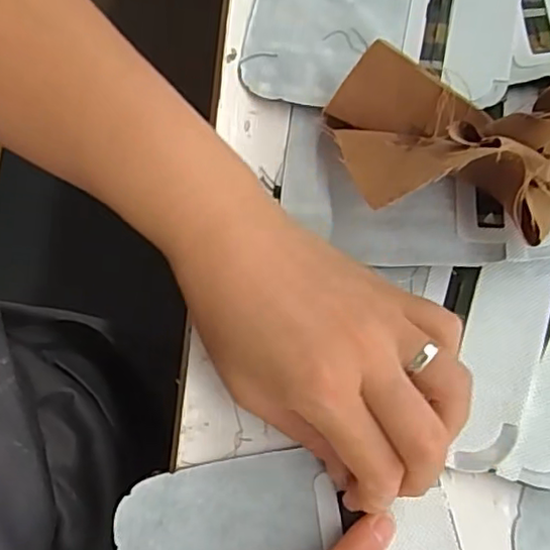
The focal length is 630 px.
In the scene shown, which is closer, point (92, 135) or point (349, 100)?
point (92, 135)

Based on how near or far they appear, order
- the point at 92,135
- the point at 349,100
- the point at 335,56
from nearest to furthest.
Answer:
the point at 92,135 < the point at 349,100 < the point at 335,56

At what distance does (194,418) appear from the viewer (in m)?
0.26

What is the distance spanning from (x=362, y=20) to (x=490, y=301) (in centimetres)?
15.7

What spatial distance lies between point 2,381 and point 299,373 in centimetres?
11.3

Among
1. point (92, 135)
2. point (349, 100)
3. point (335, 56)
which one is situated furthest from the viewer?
point (335, 56)

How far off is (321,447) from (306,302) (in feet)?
0.20

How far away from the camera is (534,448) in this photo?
0.810 feet

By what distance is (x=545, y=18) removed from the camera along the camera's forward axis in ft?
1.02

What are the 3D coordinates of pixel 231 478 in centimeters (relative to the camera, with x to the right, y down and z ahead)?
(-1.7, 8.2, 25.1)

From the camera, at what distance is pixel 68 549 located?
0.31 metres

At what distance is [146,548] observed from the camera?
0.791ft

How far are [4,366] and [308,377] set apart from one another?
0.392 feet

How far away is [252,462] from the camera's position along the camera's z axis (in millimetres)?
253

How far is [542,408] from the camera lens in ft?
0.83

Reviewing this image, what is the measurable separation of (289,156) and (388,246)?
0.221 feet

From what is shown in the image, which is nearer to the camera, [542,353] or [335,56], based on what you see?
[542,353]

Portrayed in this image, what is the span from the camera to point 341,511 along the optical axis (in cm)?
24.6

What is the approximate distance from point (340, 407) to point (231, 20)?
0.689 ft

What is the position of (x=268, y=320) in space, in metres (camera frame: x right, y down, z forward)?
(-0.002, 0.016, 0.219)

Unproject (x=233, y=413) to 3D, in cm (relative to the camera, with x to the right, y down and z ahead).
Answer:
(-1.7, 5.8, 26.2)

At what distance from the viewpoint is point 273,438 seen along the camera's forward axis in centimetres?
25.8
